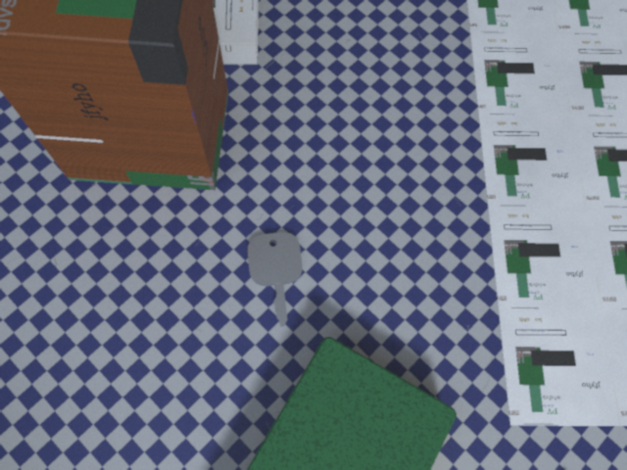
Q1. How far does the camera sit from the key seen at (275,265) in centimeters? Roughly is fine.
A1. Around 33 centimetres.

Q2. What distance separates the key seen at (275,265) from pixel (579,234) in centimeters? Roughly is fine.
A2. Best guess: 17 centimetres.

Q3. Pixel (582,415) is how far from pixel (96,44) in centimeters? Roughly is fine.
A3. Looks like 28 centimetres.

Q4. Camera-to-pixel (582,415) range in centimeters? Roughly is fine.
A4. The depth is 31 centimetres.

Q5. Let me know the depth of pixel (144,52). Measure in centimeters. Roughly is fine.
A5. Pixel (144,52) sits about 24 centimetres away.

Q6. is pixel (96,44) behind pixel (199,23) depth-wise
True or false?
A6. False

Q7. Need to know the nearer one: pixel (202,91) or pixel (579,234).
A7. Pixel (202,91) is in front.

